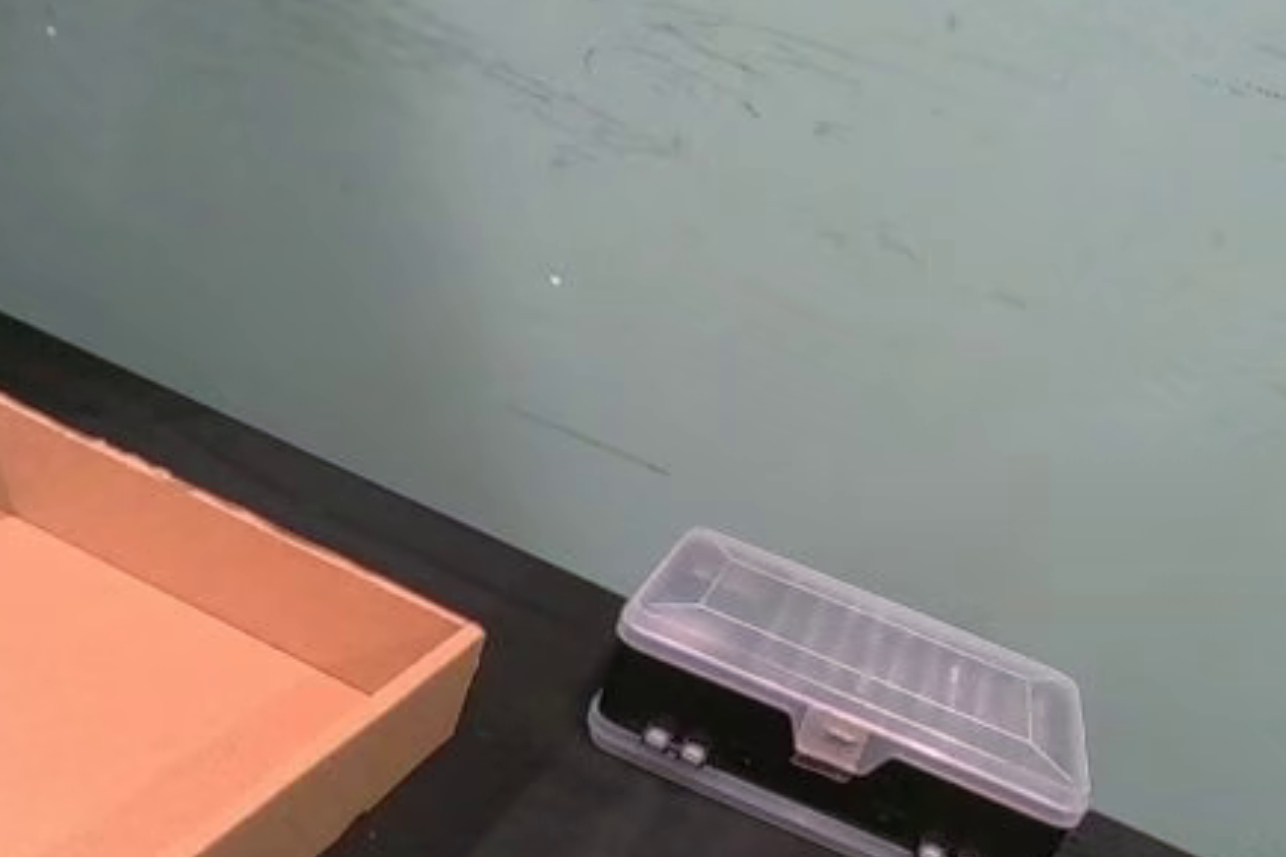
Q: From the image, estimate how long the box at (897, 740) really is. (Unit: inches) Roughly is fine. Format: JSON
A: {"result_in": 6}
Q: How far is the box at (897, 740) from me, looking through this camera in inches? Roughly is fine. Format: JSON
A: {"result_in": 14}
